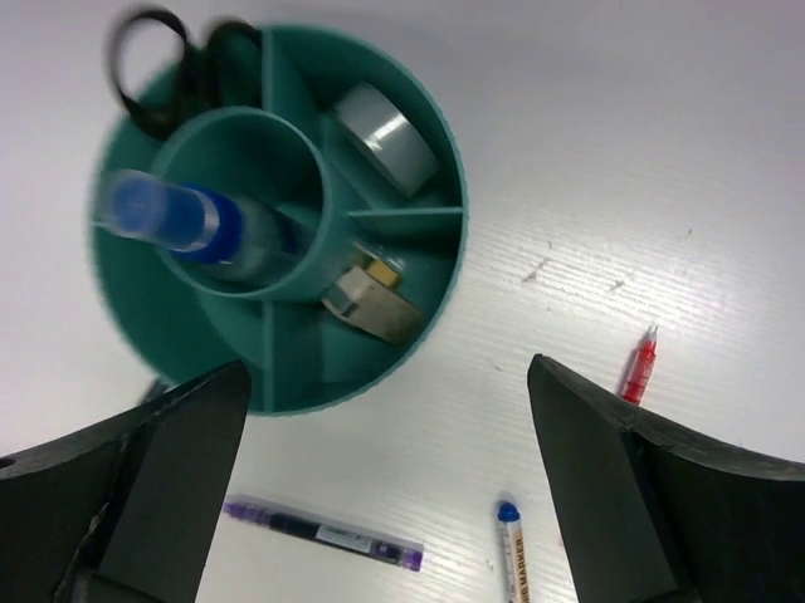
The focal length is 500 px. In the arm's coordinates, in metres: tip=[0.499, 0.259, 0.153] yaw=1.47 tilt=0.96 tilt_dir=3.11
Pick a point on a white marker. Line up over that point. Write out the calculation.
White marker: pixel (510, 526)
Going straight down, the gripper lands at: (421, 359)
Gap right in the picture ~ 0.044 m
Gap up in the picture ~ -0.085 m
Picture right, in the arm's axes = (cos(yaw), sin(yaw)) = (cos(1.47), sin(1.47)) = (0.101, 0.995)
Picture up, in the arm's axes = (-sin(yaw), cos(yaw)) = (-0.995, 0.101)
Move = gap right * picture right + gap up * picture up = 0.044 * (0.101, 0.995) + (-0.085) * (-0.995, 0.101) = (0.089, 0.035) m
Goal = tip + move = (0.499, 0.259) + (0.089, 0.035) = (0.588, 0.294) m
Length of the move = sqrt(0.089**2 + 0.035**2) = 0.096 m
Already lined up (within 0.02 m)? 0.096 >= 0.02, so no
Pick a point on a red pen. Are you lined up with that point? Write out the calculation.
Red pen: pixel (642, 369)
Going straight down, the gripper lands at: (421, 359)
Gap right in the picture ~ 0.111 m
Gap up in the picture ~ -0.007 m
Picture right, in the arm's axes = (cos(yaw), sin(yaw)) = (cos(1.47), sin(1.47)) = (0.101, 0.995)
Picture up, in the arm's axes = (-sin(yaw), cos(yaw)) = (-0.995, 0.101)
Move = gap right * picture right + gap up * picture up = 0.111 * (0.101, 0.995) + (-0.007) * (-0.995, 0.101) = (0.018, 0.110) m
Goal = tip + move = (0.499, 0.259) + (0.018, 0.110) = (0.517, 0.369) m
Length of the move = sqrt(0.018**2 + 0.110**2) = 0.111 m
Lined up (within 0.02 m)? 0.111 >= 0.02, so no
